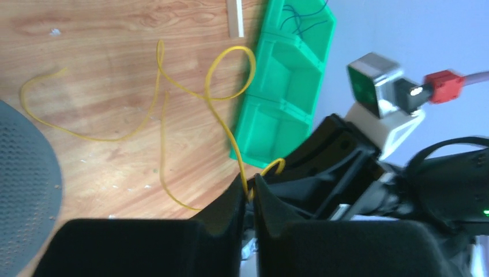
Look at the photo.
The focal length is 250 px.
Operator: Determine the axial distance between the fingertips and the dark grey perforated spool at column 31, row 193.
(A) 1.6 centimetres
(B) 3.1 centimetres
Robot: (A)
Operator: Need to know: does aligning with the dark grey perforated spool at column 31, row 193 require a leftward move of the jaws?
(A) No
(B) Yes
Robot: (B)
